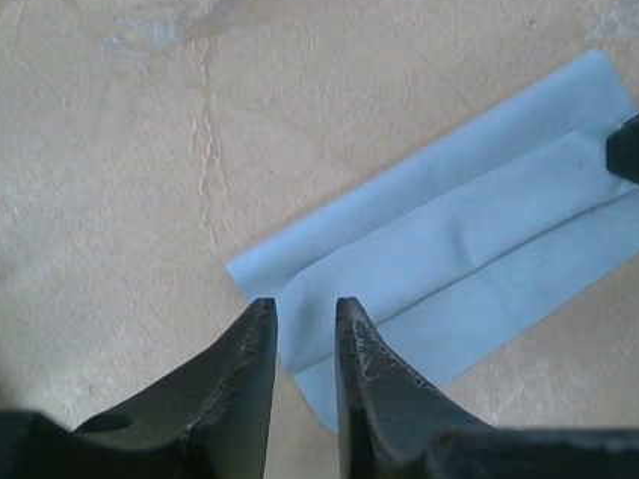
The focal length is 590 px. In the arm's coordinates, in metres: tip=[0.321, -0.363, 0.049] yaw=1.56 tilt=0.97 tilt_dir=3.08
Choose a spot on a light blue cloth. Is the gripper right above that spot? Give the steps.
Light blue cloth: pixel (479, 233)
Spot straight below the gripper: (303, 308)
Gap right in the picture ≈ 0.053 m
Gap up in the picture ≈ 0.023 m
Picture right, in the arm's axes = (cos(yaw), sin(yaw)) = (cos(1.56), sin(1.56)) = (0.011, 1.000)
Picture up, in the arm's axes = (-sin(yaw), cos(yaw)) = (-1.000, 0.011)
Move = gap right × picture right + gap up × picture up = 0.053 × (0.011, 1.000) + 0.023 × (-1.000, 0.011) = (-0.022, 0.053) m
Goal = tip + move = (0.321, -0.363) + (-0.022, 0.053) = (0.299, -0.310) m
Distance to move = √((-0.022)² + 0.053²) = 0.057 m
Lined up (within 0.02 m)? 0.057 ≥ 0.02, so no
